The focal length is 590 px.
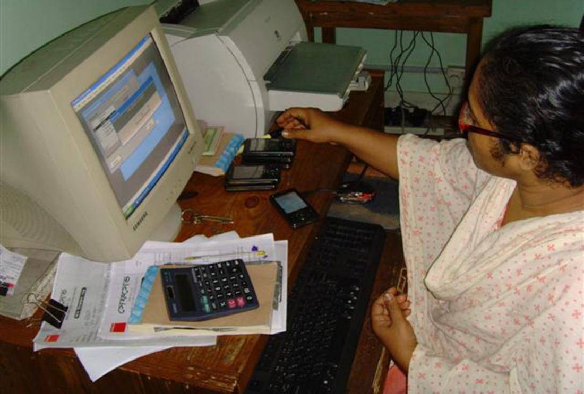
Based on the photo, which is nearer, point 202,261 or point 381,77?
point 202,261

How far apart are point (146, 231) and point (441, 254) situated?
55 centimetres

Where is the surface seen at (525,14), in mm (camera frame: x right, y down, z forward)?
(950, -742, 2387)

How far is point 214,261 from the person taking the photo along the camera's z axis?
111cm

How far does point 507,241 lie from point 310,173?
0.49 metres

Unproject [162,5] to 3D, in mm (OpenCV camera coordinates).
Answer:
(-329, -488, 1491)

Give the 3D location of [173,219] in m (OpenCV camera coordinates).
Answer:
(-0.24, 0.05, 1.20)

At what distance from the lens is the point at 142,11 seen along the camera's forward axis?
3.44 ft

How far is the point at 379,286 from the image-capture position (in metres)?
1.26

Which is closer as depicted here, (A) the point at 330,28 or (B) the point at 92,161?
(B) the point at 92,161

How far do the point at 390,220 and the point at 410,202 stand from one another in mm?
165

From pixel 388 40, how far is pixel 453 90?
1.26 feet

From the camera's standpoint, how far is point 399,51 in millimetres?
2668

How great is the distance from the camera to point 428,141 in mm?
1277

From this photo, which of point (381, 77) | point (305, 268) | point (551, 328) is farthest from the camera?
point (381, 77)

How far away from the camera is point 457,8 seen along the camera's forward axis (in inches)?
79.2

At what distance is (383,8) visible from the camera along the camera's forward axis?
6.89 feet

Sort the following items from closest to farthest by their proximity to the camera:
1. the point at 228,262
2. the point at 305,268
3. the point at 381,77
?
the point at 228,262 < the point at 305,268 < the point at 381,77

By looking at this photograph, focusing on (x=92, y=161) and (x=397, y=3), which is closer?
(x=92, y=161)

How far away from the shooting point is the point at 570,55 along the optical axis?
0.80 meters

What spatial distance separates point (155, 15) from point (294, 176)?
46cm

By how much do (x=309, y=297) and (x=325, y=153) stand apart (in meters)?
0.38

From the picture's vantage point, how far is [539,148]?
0.84 m
